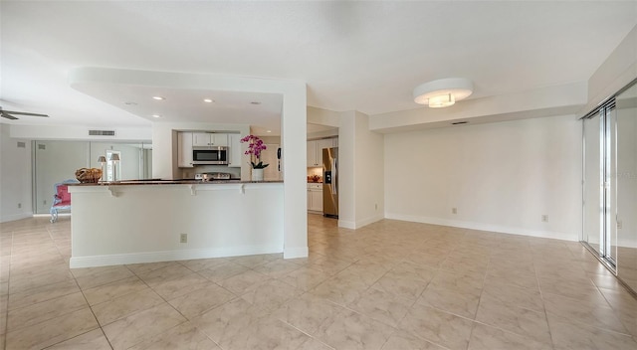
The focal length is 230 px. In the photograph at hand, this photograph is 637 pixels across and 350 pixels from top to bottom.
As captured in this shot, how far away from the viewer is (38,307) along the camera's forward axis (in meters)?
2.04

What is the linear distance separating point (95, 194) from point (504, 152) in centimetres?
672

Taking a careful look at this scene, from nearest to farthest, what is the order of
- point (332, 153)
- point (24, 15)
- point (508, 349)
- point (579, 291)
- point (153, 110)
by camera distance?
point (508, 349)
point (24, 15)
point (579, 291)
point (153, 110)
point (332, 153)

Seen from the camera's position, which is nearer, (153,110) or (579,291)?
(579,291)

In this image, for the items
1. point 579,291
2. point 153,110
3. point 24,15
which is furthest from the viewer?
point 153,110

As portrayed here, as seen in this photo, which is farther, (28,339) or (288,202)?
(288,202)

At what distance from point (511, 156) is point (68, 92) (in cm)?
780

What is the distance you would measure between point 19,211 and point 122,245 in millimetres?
5944

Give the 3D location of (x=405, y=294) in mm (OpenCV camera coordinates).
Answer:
(844, 1162, 2207)

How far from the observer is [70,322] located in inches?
71.9

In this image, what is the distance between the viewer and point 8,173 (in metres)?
5.74

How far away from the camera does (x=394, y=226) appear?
498 centimetres

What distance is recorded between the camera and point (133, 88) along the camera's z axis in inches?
113

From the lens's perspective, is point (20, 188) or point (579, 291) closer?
point (579, 291)

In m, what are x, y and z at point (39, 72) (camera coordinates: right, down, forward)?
(-3.51, -1.30, 2.87)

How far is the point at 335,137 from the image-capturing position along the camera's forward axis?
6.14 metres

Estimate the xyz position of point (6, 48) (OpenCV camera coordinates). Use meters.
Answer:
(-3.19, -1.30, 2.33)

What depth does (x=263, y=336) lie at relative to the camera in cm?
165

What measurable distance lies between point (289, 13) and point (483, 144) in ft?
15.1

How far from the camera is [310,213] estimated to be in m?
6.69

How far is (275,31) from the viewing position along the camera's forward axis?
2.05 m

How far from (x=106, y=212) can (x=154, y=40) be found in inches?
90.7

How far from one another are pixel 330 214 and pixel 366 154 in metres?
1.89
